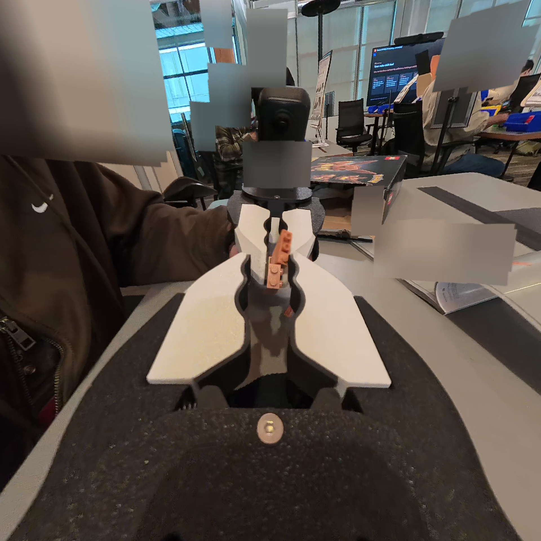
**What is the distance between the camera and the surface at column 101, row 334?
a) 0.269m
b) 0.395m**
a

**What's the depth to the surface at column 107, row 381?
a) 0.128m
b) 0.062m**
b

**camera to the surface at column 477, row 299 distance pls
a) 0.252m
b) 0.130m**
a

